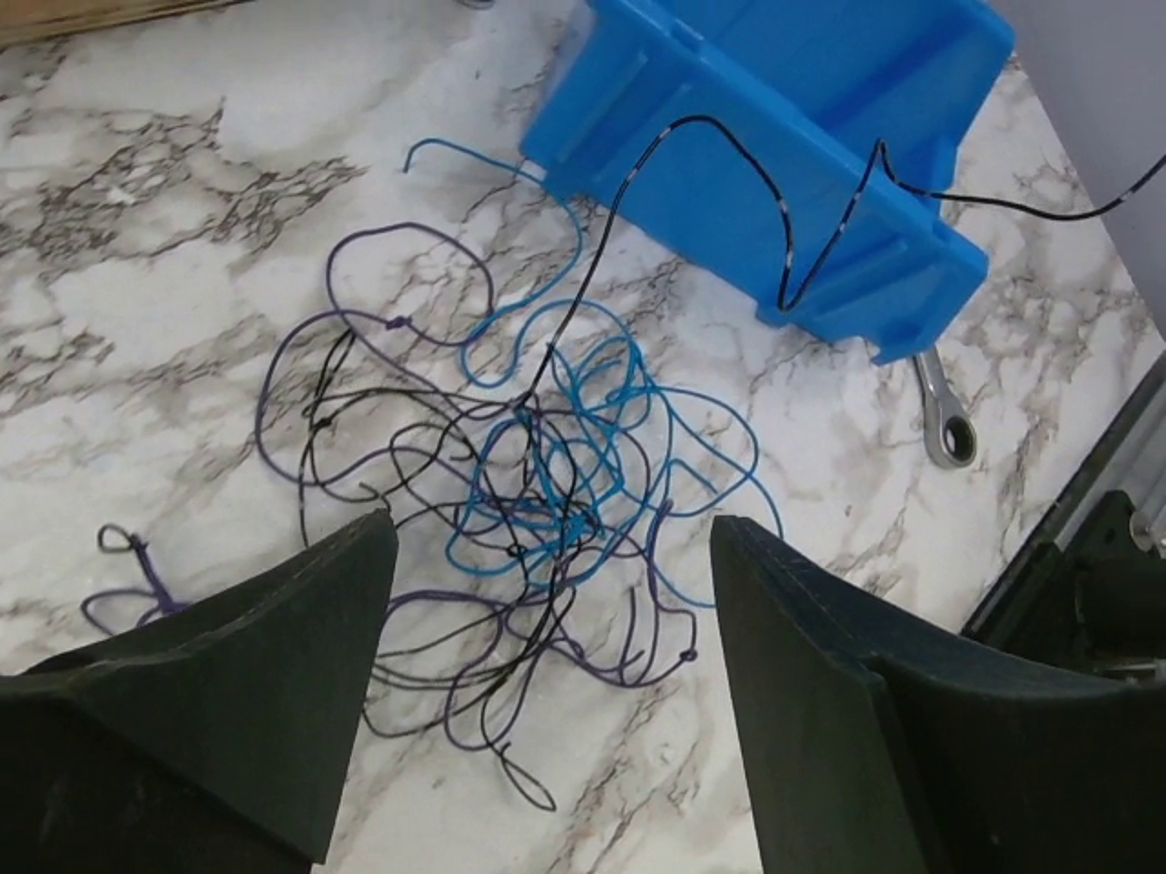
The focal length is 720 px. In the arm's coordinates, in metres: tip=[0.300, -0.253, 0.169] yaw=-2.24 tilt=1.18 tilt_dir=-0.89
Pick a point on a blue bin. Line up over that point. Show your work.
Blue bin: pixel (811, 81)
Where the gripper would land: (396, 578)
Error right in the picture: about 0.206 m
Error up in the picture: about 0.281 m
Picture right, in the arm's axes = (cos(yaw), sin(yaw)) = (cos(-2.24), sin(-2.24)) = (-0.620, -0.784)
Picture up, in the arm's axes = (-sin(yaw), cos(yaw)) = (0.784, -0.620)
Move = error right * picture right + error up * picture up = 0.206 * (-0.620, -0.784) + 0.281 * (0.784, -0.620) = (0.093, -0.336) m
Goal = tip + move = (0.300, -0.253) + (0.093, -0.336) = (0.393, -0.589) m
Length of the move = sqrt(0.093^2 + (-0.336)^2) = 0.349 m
Lined up before the move (within 0.02 m)? 0.349 >= 0.02, so no
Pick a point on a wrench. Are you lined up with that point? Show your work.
Wrench: pixel (950, 432)
Where the gripper would land: (396, 578)
Error right in the picture: about 0.342 m
Error up in the picture: about 0.101 m
Picture right, in the arm's axes = (cos(yaw), sin(yaw)) = (cos(-2.24), sin(-2.24)) = (-0.620, -0.784)
Picture up, in the arm's axes = (-sin(yaw), cos(yaw)) = (0.784, -0.620)
Move = error right * picture right + error up * picture up = 0.342 * (-0.620, -0.784) + 0.101 * (0.784, -0.620) = (-0.133, -0.331) m
Goal = tip + move = (0.300, -0.253) + (-0.133, -0.331) = (0.167, -0.584) m
Length of the move = sqrt((-0.133)^2 + (-0.331)^2) = 0.357 m
Lined up (within 0.02 m)? 0.357 >= 0.02, so no
